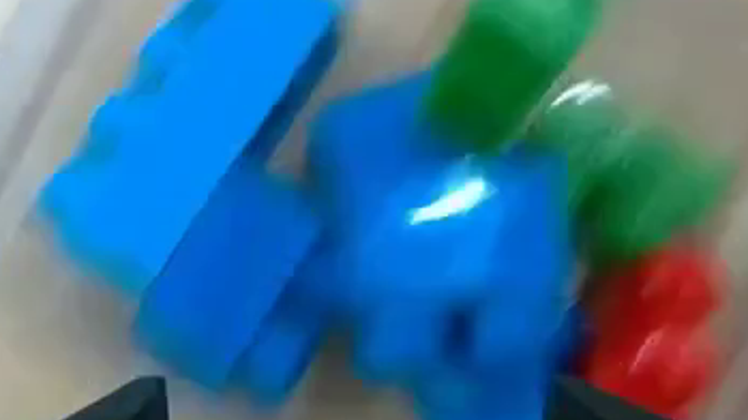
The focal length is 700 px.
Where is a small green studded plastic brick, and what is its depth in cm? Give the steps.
Position in the image: (534, 9)
Edges: (471, 6), (561, 67)
Apparent size = sqrt((561 - 471)^2 + (67 - 6)^2) = 109 px
Physical size: about 3.0 cm
Depth = focal length * physical size / apparent size = 700 * 3.0 / 109 = 19.3 cm
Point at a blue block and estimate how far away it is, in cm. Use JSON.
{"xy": [234, 61], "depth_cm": 24.0}
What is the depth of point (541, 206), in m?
0.20
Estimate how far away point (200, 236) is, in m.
0.23
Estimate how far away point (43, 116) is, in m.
0.28
